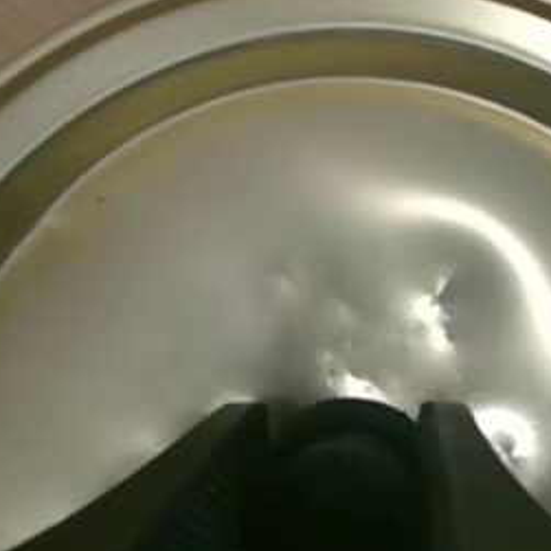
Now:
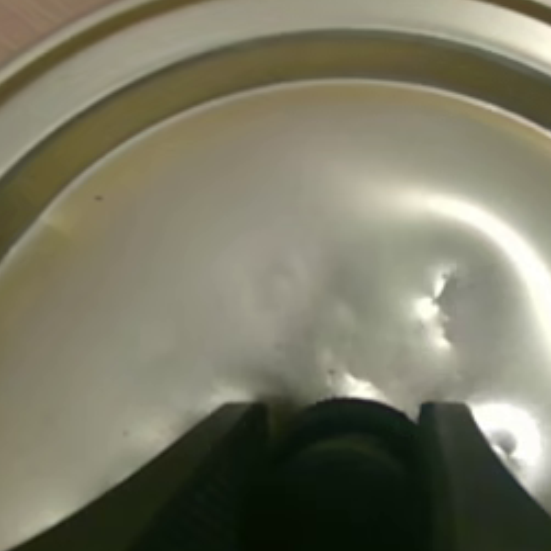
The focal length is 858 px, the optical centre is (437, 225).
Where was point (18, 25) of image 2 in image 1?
hidden
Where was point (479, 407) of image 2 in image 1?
[480, 407]
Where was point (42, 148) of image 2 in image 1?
moved
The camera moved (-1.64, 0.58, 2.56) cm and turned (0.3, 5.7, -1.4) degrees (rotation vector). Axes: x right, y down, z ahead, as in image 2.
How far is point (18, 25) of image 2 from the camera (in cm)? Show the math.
Same point in image 1: hidden, so can't triangulate
Depth ≈ 21.6 cm
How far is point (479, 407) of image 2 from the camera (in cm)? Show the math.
Same point in image 1: (480, 407)
Lens distortion: small
With the camera's turn undone = (480, 407) rotated by (-0.3, -5.7, 1.4) degrees = (390, 412)
Parallax in x = 390 − 479 = -89 px
Pixels from centre = 390 − 437 = -47 px
Depth = (focal length × move right − pixels from centre × move ahead) ÷ parallax = (858 × (-1.64) − (-47) × 2.56) ÷ (-89) = (-1407.12 − (-120.32)) ÷ (-89) = -1286.8 ÷ (-89) = 14.5 cm
